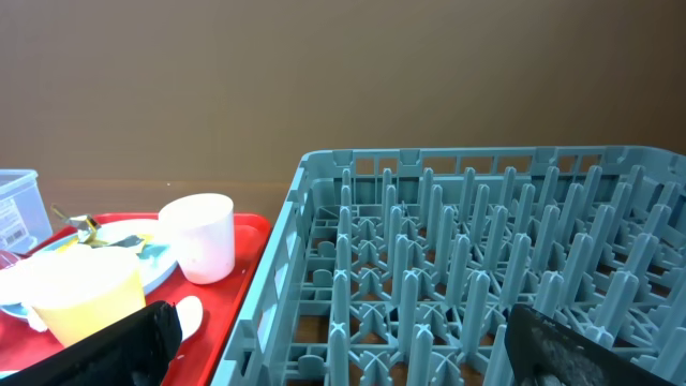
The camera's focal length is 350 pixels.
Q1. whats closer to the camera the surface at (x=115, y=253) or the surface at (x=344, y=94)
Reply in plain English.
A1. Between the surface at (x=115, y=253) and the surface at (x=344, y=94), the lens is nearest to the surface at (x=115, y=253).

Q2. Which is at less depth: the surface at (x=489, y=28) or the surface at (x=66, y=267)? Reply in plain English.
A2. Of the surface at (x=489, y=28) and the surface at (x=66, y=267), the lower depth value goes to the surface at (x=66, y=267).

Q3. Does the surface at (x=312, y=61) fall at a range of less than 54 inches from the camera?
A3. yes

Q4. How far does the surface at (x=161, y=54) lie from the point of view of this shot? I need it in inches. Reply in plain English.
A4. From the viewpoint of this photo, the surface at (x=161, y=54) is 23.1 inches away.

